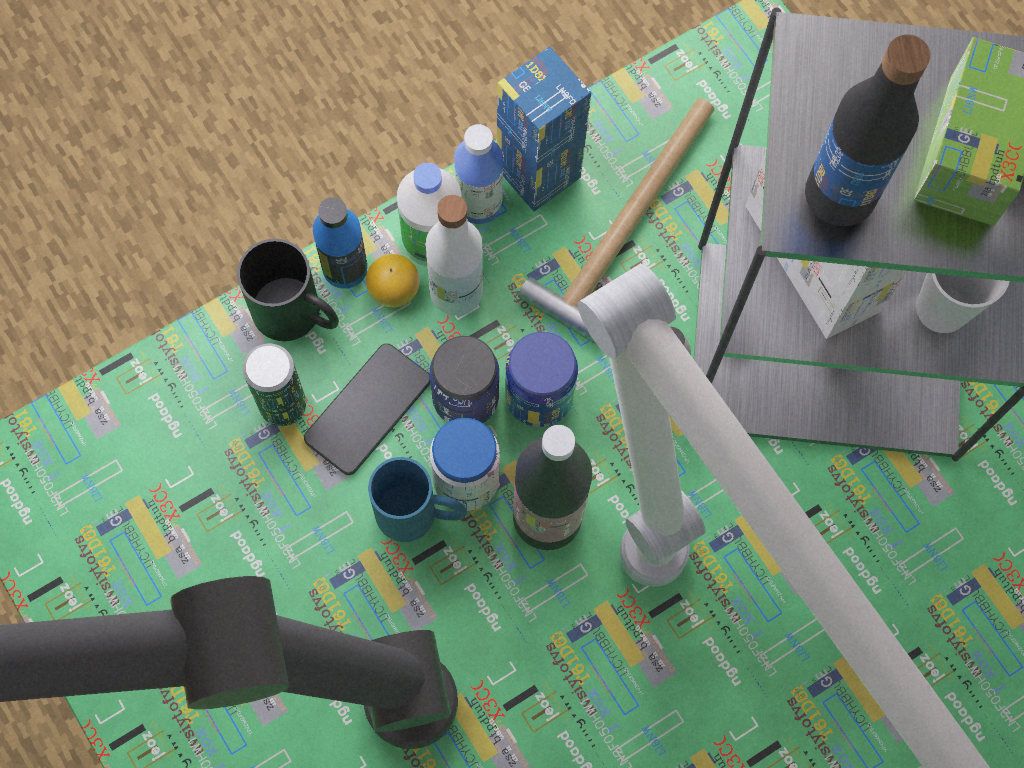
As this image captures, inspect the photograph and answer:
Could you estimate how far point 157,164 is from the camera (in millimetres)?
2836

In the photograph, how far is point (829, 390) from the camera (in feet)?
6.08

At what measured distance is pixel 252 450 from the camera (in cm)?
183.6

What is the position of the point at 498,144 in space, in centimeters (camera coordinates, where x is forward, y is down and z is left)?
(187.8, -27.0, 1.5)

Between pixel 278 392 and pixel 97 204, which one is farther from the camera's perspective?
pixel 97 204

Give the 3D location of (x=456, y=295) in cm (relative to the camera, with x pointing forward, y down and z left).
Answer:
(182.8, -9.7, 6.1)

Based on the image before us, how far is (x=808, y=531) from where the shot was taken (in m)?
1.33

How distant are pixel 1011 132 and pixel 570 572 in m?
0.71

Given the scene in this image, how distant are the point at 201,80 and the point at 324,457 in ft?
4.15

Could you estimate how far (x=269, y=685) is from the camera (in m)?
1.20

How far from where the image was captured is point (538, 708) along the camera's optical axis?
1.75 m

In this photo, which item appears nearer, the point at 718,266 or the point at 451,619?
the point at 451,619

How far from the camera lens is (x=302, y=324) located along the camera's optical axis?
184.7 cm

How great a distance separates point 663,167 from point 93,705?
2.846ft

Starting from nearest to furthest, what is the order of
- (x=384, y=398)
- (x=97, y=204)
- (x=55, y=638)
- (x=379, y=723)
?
(x=55, y=638) → (x=379, y=723) → (x=384, y=398) → (x=97, y=204)

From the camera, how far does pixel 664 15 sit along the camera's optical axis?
2939 mm

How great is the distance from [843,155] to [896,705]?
0.43 m

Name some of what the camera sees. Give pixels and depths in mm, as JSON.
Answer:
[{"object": "can", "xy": [274, 384], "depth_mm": 1720}, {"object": "jar", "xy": [464, 379], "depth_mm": 1748}]
